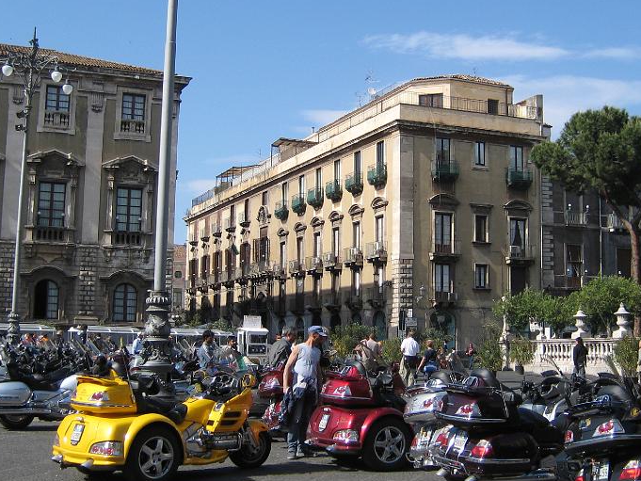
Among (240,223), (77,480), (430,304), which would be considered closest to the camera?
(77,480)

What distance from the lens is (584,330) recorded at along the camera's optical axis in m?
33.4

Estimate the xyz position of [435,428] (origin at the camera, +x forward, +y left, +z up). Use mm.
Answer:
(9153, -1161, -1902)

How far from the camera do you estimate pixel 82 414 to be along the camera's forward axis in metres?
9.39

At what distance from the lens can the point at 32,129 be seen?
120ft

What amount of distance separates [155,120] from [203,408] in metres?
29.5

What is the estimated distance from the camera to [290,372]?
11562 millimetres

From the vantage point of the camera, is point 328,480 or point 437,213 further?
point 437,213

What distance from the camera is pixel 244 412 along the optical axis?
10.3 meters

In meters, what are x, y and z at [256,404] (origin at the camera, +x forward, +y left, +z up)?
(14.23, 0.99, -2.55)

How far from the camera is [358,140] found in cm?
4798

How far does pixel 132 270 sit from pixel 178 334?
9605 millimetres

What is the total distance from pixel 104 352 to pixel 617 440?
18.6 metres

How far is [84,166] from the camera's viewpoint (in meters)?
36.8

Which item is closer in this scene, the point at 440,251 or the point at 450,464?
the point at 450,464

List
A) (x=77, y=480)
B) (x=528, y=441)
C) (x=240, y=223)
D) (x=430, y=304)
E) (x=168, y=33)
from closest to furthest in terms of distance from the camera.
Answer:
(x=528, y=441) → (x=77, y=480) → (x=168, y=33) → (x=430, y=304) → (x=240, y=223)

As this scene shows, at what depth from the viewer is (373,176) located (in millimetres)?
46004

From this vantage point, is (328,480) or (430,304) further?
(430,304)

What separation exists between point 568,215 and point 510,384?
2637 cm

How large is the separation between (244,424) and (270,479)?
83 centimetres

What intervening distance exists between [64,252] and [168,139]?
21.9m

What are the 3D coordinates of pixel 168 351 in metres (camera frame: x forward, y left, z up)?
(14.79, 2.43, -1.79)

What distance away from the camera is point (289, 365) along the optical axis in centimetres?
1150
